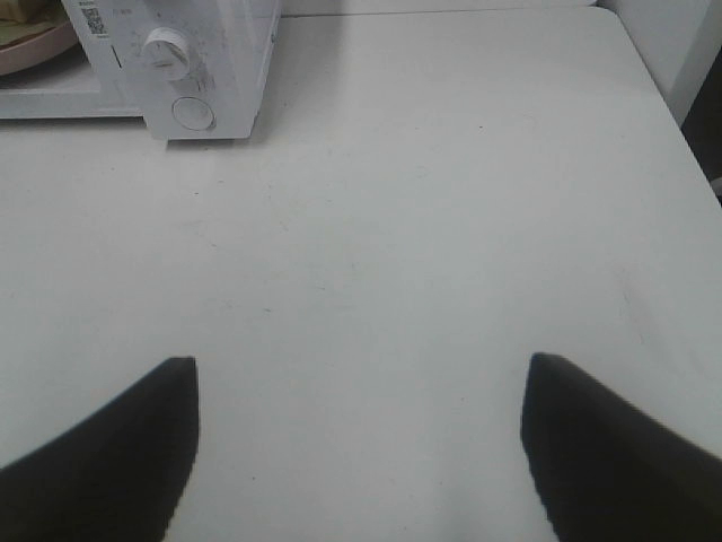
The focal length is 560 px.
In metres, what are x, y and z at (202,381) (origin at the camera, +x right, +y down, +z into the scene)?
(-0.109, 0.091, 0.390)

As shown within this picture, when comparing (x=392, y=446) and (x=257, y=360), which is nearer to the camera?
(x=392, y=446)

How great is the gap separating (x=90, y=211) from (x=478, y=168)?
346 millimetres

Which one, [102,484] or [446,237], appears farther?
[446,237]

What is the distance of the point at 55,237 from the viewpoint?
0.479 meters

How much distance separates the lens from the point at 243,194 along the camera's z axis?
0.501 meters

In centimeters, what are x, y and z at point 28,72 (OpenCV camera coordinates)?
(-32.4, -17.1, 55.4)

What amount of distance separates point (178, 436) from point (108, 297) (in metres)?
0.368

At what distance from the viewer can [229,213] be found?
487 mm

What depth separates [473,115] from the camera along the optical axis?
558mm

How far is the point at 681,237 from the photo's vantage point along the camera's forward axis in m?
0.453

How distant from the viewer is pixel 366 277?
439 mm

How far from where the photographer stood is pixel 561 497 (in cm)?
10.4

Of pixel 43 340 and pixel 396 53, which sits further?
pixel 396 53

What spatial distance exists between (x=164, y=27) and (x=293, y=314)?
0.241m

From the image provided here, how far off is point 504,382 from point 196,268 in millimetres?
250

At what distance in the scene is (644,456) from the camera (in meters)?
0.079

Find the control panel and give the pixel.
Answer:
(170, 68)
